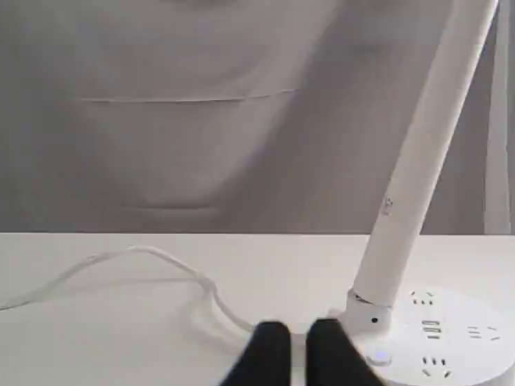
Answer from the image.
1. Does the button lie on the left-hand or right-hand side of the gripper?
right
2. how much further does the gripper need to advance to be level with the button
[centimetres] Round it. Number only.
28
